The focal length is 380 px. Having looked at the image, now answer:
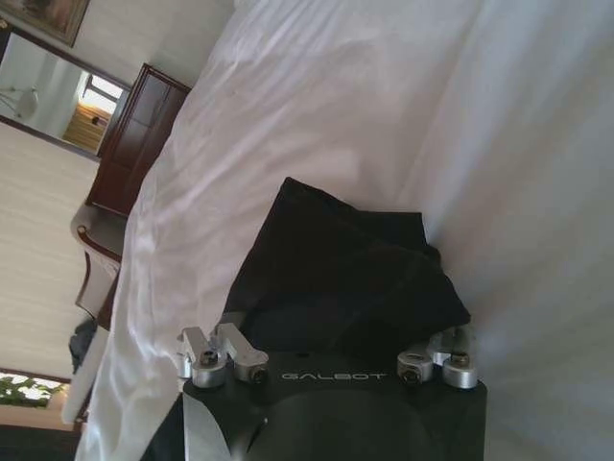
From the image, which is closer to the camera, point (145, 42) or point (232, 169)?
point (232, 169)

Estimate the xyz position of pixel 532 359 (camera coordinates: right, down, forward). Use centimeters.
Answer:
(8.5, 4.7, 13.8)

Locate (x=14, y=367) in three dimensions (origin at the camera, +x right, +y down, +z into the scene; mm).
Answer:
(-2843, 1324, 3680)

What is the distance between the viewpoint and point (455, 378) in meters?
0.117

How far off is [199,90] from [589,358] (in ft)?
3.828

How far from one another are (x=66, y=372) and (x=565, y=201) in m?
4.731

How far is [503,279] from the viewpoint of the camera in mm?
152

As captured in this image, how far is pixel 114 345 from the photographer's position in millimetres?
681

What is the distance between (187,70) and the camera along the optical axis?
3.156 m

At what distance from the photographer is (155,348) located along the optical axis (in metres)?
0.460

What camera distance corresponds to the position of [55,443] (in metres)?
4.077

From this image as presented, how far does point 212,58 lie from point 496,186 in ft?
4.123

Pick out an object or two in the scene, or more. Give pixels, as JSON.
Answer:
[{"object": "black shirt", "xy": [326, 259]}]

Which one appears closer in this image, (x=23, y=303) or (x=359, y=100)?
(x=359, y=100)

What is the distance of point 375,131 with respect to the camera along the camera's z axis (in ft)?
0.806

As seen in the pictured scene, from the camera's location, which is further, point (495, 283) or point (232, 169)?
point (232, 169)

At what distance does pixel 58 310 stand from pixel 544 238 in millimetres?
4303

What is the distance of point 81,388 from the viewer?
327.1 cm
